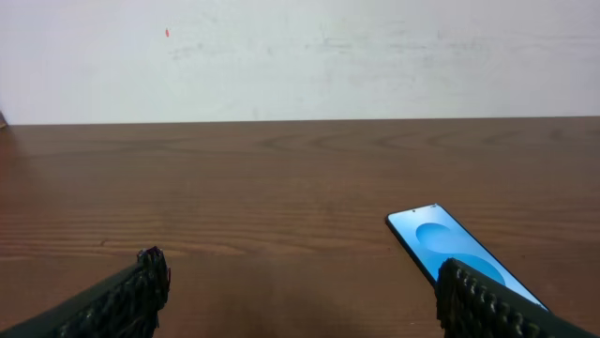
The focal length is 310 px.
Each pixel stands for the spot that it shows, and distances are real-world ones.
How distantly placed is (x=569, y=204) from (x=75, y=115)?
84.3 cm

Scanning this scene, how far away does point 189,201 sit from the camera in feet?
1.30

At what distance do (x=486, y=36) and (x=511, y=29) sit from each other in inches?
1.75

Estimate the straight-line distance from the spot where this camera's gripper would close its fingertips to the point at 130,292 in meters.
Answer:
0.05

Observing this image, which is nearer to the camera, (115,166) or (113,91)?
(115,166)

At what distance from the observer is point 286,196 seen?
1.330ft

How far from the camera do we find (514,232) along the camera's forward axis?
1.129 ft

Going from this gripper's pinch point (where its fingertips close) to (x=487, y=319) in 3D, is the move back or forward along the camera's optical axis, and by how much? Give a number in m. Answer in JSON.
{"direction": "back", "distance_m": 0.019}

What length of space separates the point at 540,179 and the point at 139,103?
2.290 feet

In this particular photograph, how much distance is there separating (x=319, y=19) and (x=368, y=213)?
0.35 meters

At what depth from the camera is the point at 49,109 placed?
1.967ft

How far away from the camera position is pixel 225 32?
0.53 meters

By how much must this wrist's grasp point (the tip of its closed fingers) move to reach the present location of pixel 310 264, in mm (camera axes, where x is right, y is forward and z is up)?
(10, 213, -62)

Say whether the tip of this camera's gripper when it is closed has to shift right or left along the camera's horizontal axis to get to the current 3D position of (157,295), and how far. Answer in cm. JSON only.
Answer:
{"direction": "left", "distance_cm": 4.5}

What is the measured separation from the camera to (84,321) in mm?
66

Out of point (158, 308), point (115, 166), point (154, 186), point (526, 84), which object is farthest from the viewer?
point (526, 84)

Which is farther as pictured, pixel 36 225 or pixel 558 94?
pixel 558 94

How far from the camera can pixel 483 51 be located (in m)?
0.56

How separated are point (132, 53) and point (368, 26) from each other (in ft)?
1.40

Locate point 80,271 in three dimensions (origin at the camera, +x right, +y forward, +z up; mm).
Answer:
(-221, 299, -102)

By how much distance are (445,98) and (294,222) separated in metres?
0.43

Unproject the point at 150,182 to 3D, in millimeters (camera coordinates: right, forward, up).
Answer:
(-217, 433, -19)

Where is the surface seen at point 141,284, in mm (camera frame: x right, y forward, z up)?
(-46, 86, -33)

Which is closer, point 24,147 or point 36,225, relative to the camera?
point 36,225

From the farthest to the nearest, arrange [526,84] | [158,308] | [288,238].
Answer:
[526,84], [288,238], [158,308]

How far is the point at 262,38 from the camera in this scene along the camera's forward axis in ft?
1.76

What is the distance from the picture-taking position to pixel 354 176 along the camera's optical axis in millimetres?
445
